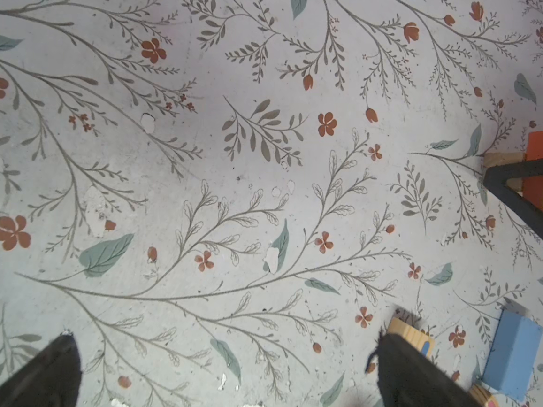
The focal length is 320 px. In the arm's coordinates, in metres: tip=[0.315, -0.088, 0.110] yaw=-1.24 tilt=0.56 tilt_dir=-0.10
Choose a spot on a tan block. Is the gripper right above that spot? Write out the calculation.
Tan block: at (500, 159)
Where the gripper would land: (185, 265)
Error right in the image: about 0.253 m
Error up in the image: about 0.066 m
Image right, in the arm's axes = (cos(yaw), sin(yaw)) = (cos(-1.24), sin(-1.24)) = (0.325, -0.946)
Image up, in the arm's axes = (-sin(yaw), cos(yaw)) = (0.946, 0.325)
Move = error right * image right + error up * image up = 0.253 * (0.325, -0.946) + 0.066 * (0.946, 0.325) = (0.145, -0.218) m
New position = tip + move = (0.315, -0.088) + (0.145, -0.218) = (0.460, -0.306) m
Distance to move = sqrt(0.145^2 + (-0.218)^2) = 0.262 m
Lined up (within 0.02 m)? 0.262 >= 0.02, so no
